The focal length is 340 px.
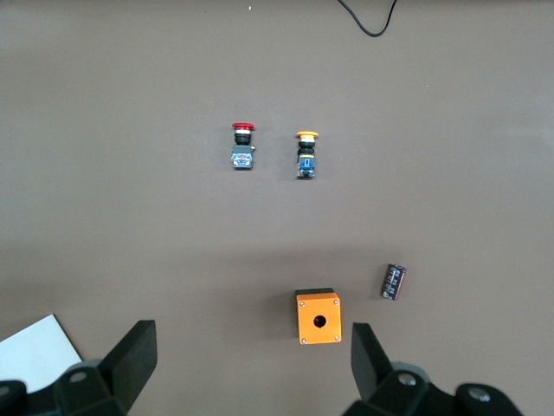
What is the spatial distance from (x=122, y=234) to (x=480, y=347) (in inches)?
28.52

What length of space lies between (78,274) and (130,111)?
31.7 centimetres

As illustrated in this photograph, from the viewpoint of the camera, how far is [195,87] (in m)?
0.603

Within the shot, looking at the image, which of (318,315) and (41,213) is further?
(41,213)

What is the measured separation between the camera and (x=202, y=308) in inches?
24.86

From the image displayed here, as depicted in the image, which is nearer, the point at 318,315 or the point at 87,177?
the point at 318,315

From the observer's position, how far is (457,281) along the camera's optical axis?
64.2 cm

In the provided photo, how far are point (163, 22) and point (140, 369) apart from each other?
62.8 cm

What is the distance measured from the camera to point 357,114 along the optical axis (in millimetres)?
615

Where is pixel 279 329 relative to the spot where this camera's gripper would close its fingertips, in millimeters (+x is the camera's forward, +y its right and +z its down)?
(475, 11, 170)

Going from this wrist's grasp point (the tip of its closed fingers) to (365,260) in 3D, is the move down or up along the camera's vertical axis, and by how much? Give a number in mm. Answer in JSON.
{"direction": "down", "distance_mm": 37}

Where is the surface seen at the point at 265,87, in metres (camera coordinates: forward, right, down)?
(0.607, -0.025, -0.222)

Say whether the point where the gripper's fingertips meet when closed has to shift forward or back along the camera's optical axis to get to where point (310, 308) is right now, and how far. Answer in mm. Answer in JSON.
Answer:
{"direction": "forward", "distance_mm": 409}

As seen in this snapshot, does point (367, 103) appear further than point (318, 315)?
Yes

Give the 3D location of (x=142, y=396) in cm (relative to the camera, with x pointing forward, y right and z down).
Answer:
(64.0, -26.4, 36.0)

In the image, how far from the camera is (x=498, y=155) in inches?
24.73

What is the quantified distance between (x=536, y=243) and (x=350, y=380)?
448mm

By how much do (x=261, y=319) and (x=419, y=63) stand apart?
0.559m

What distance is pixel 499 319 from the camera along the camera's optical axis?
0.650 meters

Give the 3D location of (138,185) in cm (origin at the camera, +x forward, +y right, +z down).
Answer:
(61.2, -25.9, -4.5)

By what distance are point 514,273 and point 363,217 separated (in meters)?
0.320

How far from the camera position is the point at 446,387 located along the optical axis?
656 mm

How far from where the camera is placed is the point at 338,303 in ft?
1.882

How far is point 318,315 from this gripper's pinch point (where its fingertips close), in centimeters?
43.2

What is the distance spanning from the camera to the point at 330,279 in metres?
0.635
